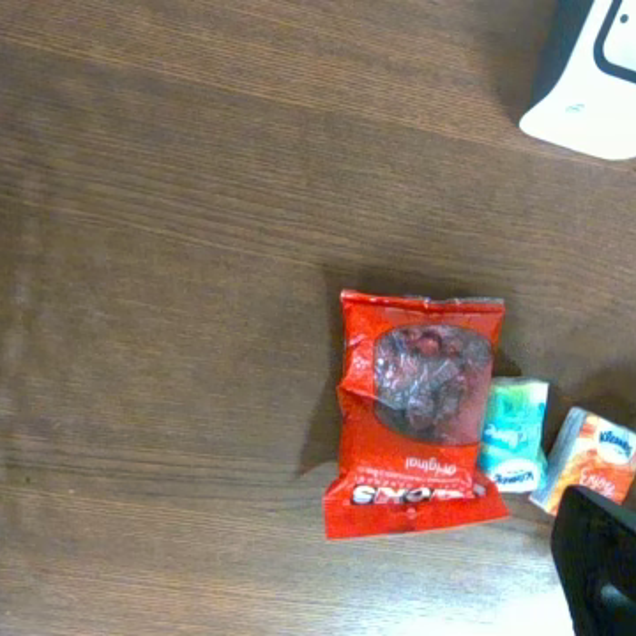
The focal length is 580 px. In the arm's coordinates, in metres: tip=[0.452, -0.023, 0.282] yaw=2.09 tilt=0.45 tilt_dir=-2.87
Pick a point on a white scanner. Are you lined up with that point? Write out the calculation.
White scanner: pixel (629, 71)
Spot straight below the gripper: (224, 361)
Offset right in the image ≈ 0.234 m
Offset up in the image ≈ 0.180 m
Image right, in the arm's axes = (cos(yaw), sin(yaw)) = (cos(2.09), sin(2.09)) = (-0.496, 0.868)
Image up, in the arm's axes = (-sin(yaw), cos(yaw)) = (-0.868, -0.496)
Move = offset right × image right + offset up × image up = 0.234 × (-0.496, 0.868) + 0.180 × (-0.868, -0.496) = (-0.272, 0.114) m
Target = tip + move = (0.452, -0.023) + (-0.272, 0.114) = (0.180, 0.091) m
Length of the move = √((-0.272)² + 0.114²) = 0.295 m
Lined up (within 0.02 m)? 0.295 ≥ 0.02, so no
